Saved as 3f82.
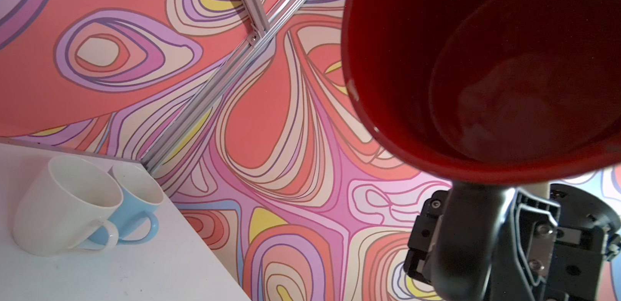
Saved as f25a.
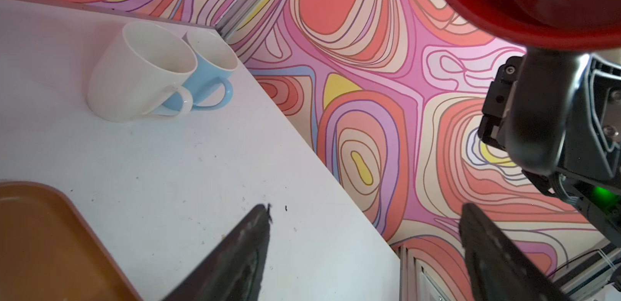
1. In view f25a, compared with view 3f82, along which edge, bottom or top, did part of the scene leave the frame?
top
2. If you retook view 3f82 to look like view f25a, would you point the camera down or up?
down
